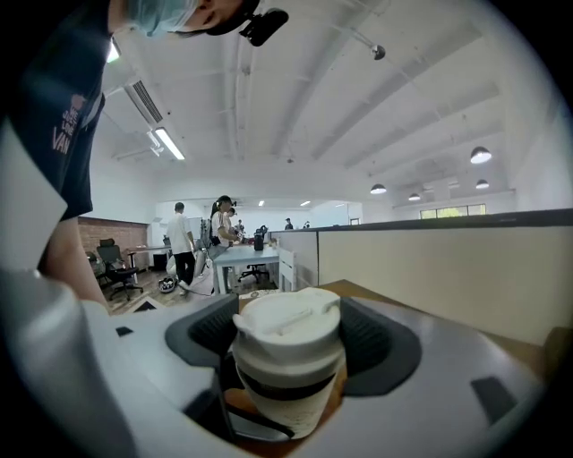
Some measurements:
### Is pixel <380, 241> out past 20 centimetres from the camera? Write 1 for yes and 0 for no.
1

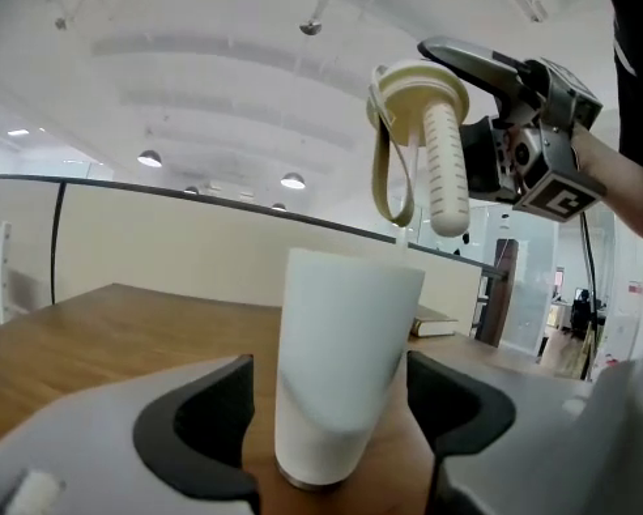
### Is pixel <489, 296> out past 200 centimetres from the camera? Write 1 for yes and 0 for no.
0

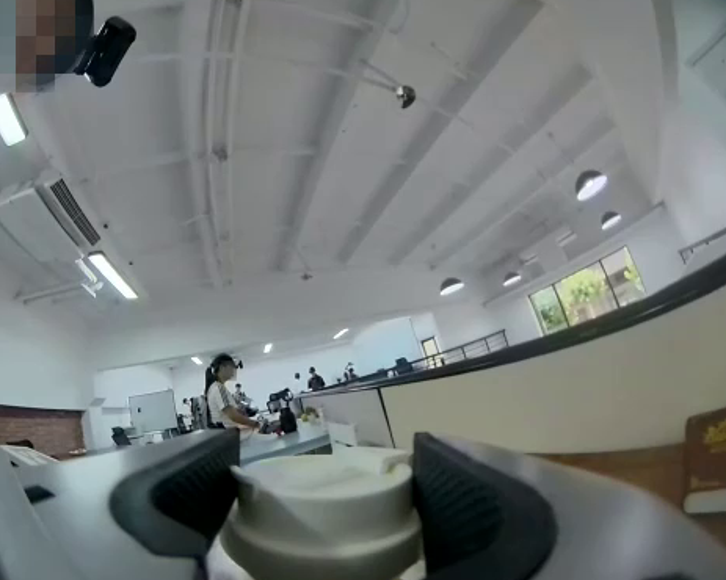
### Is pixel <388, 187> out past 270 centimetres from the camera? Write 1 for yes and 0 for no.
1

